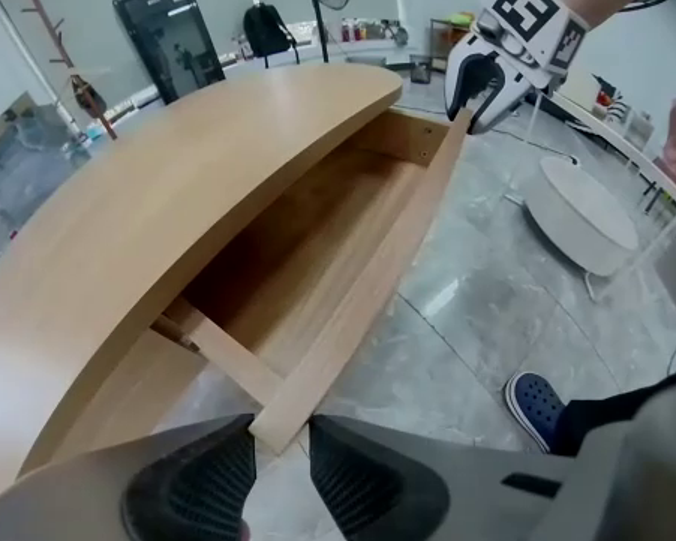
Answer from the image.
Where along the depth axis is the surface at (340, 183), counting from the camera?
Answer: 289 mm
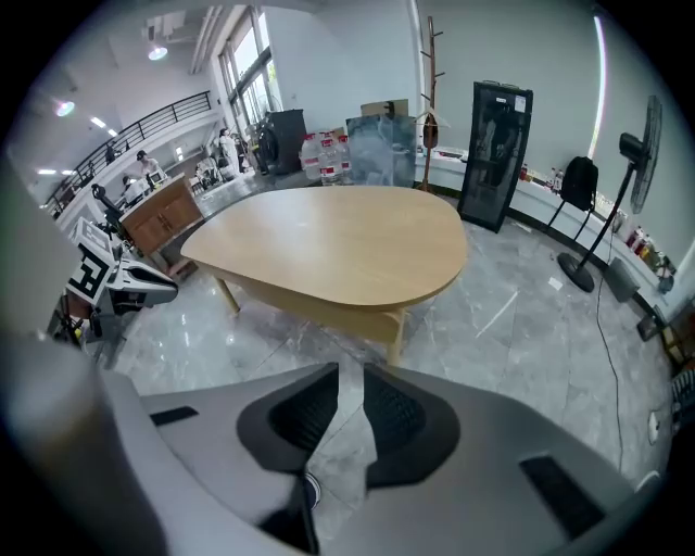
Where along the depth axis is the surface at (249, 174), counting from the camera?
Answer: 3382 mm
